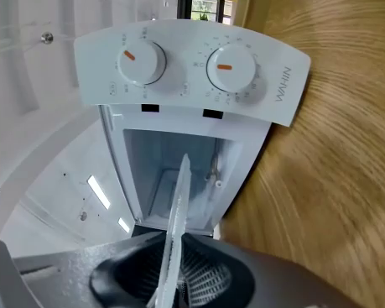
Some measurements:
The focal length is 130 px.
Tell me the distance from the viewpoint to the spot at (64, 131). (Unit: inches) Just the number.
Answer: 36.8
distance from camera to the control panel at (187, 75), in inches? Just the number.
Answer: 4.2
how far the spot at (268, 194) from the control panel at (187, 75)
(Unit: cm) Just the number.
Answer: 18.4
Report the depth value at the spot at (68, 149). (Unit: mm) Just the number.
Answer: 2109
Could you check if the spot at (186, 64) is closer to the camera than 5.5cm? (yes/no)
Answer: no
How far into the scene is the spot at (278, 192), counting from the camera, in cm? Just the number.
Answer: 14.8
